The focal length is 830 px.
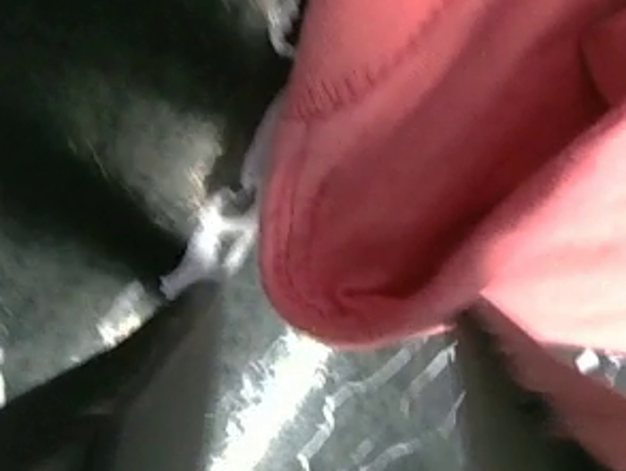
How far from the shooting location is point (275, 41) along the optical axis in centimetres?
12.4

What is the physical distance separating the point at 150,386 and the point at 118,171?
4.2cm

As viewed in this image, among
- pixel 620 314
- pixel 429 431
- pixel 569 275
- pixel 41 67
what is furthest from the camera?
pixel 429 431

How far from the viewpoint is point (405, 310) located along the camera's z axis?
0.472ft

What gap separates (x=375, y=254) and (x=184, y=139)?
39mm

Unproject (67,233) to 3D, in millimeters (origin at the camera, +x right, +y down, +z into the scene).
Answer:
(-38, 0, 131)

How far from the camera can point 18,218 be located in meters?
0.12

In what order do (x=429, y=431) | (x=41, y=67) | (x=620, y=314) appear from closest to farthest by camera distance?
(x=41, y=67) → (x=620, y=314) → (x=429, y=431)

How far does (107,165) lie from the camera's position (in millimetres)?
126

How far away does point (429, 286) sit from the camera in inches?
5.71

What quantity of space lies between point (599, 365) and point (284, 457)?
0.335 ft

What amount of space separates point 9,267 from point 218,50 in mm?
47

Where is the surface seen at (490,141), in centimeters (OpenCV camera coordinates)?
(3.1, -1.6, 14.2)

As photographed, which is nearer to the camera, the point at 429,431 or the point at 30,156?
the point at 30,156

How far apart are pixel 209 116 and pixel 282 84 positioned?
0.49 inches

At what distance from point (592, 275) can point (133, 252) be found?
3.65 inches

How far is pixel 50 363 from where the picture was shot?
0.15 metres

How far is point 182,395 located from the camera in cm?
11.5

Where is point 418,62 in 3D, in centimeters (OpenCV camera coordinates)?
(1.6, -2.7, 12.7)

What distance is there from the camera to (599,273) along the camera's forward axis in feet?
0.56

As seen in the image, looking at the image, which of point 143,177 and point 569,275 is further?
point 569,275

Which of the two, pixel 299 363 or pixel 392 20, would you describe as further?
pixel 299 363

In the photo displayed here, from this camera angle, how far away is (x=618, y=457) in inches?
2.95
